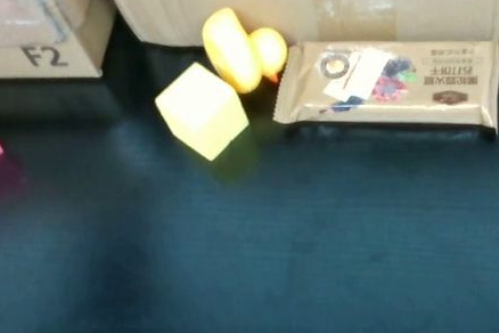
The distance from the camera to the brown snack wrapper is 0.421 m.
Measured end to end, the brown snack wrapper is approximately 0.133 m.
